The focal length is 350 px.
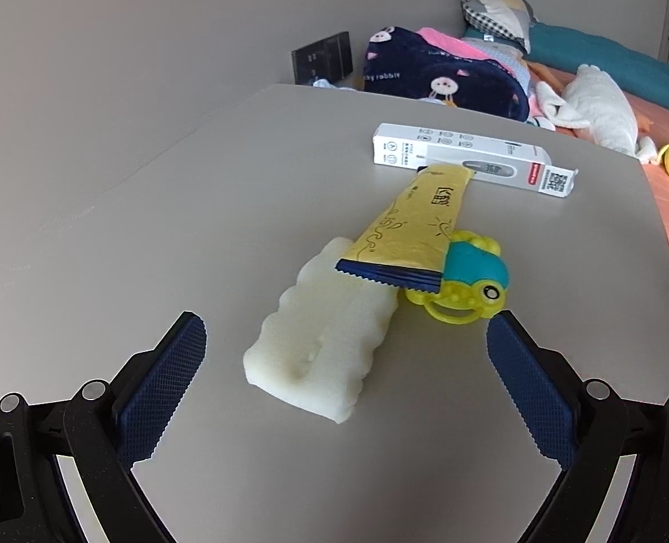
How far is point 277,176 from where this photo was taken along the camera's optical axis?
0.282 m

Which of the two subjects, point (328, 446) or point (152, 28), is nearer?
point (328, 446)

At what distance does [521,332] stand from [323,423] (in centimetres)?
9.6

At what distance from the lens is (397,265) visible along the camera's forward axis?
153mm

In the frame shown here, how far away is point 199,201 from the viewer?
0.267 m

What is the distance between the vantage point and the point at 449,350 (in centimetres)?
16.6

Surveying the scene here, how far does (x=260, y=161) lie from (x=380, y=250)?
187 mm

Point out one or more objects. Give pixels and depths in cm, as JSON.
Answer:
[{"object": "grey table", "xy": [121, 235], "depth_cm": 24.7}, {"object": "pale foam block", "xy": [319, 348], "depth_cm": 14.1}, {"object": "yellow wrapper", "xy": [414, 224], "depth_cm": 17.1}, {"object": "white thermometer box", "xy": [465, 156], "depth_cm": 24.6}]

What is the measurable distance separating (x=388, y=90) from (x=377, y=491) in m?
0.578

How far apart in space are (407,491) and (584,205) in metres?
0.246

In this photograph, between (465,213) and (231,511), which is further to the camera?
(465,213)

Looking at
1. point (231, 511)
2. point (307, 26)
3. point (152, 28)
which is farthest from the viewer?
point (307, 26)

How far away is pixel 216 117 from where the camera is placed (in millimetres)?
382

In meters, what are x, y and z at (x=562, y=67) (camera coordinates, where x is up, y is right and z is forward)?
(0.967, 1.125, 1.222)

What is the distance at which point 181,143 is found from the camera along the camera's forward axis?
345mm

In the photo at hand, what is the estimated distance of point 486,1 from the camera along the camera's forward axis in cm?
120.8

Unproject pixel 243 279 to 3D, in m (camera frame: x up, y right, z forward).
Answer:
(-0.006, -0.055, 0.209)

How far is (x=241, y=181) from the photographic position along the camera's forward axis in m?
0.282
